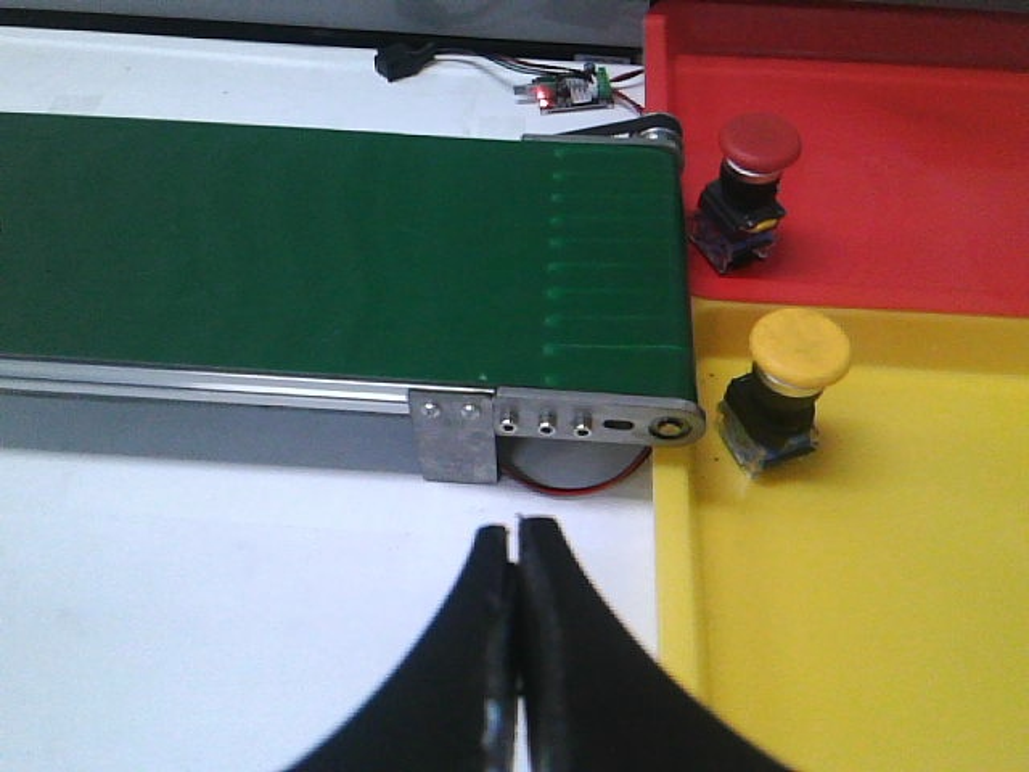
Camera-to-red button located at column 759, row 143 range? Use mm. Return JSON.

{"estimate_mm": 372}

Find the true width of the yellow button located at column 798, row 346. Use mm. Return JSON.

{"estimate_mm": 36}

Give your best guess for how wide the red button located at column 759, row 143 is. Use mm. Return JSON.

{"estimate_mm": 36}

